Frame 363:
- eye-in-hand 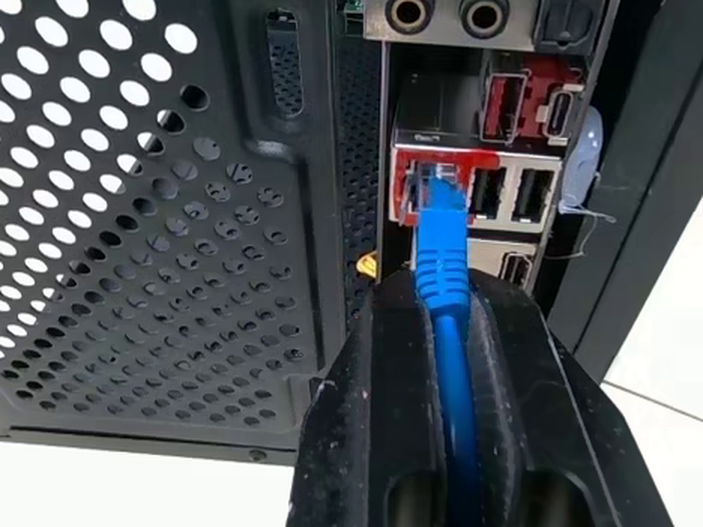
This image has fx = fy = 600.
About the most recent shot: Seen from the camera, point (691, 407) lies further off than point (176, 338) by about 6 centimetres.
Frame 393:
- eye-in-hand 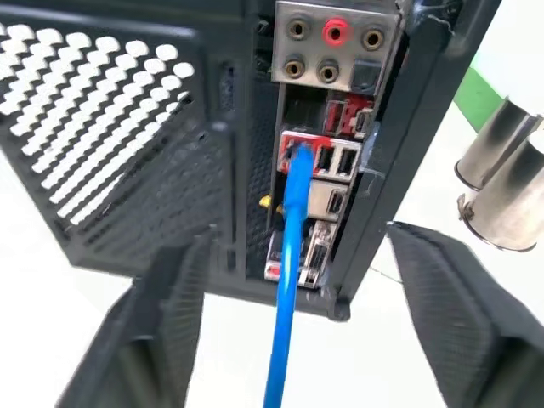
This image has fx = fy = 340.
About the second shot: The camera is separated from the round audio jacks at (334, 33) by 11 centimetres.
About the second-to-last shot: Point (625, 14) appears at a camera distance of 9 centimetres.
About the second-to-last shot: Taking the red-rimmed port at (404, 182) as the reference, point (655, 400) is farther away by 11 centimetres.
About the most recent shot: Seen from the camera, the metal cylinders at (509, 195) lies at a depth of 27 centimetres.
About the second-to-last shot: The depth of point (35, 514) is 21 centimetres.
